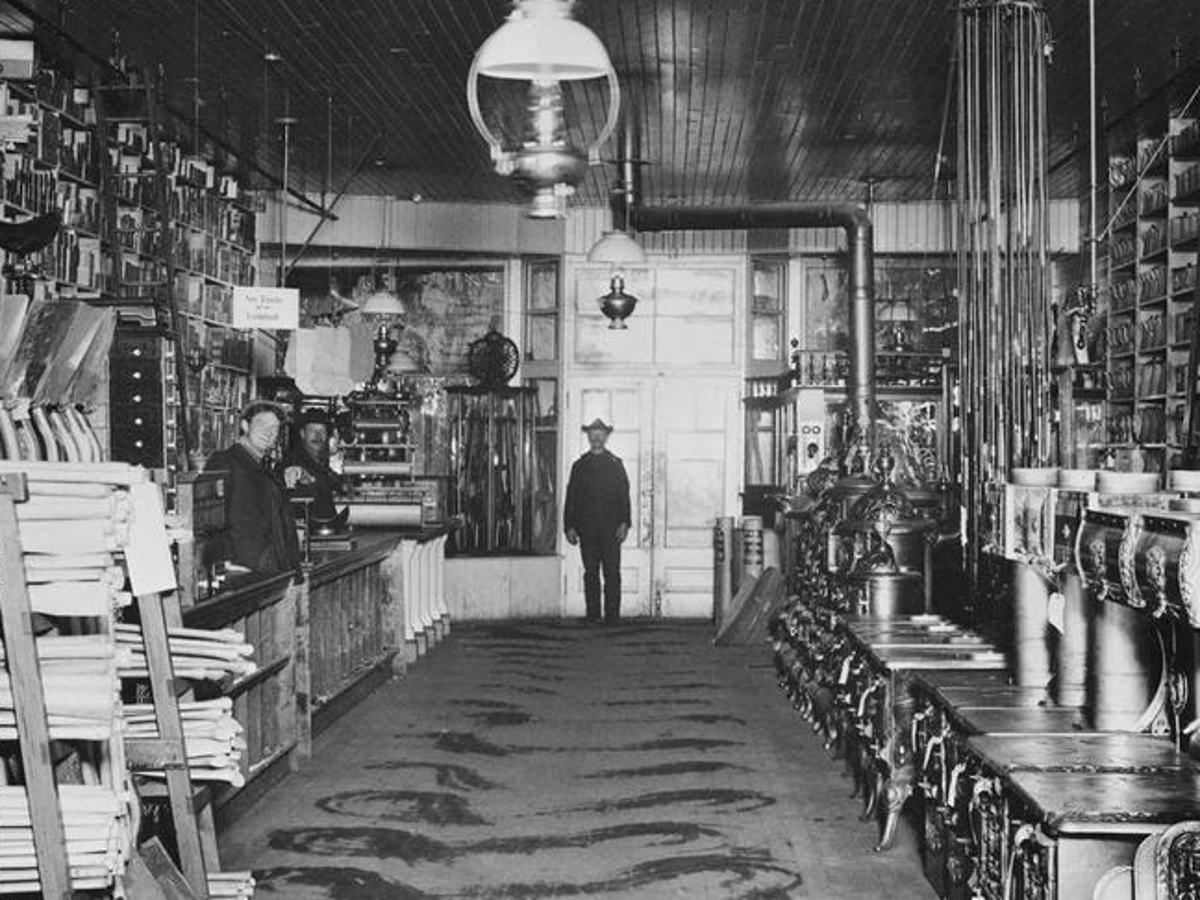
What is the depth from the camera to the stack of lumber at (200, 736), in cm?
545.3
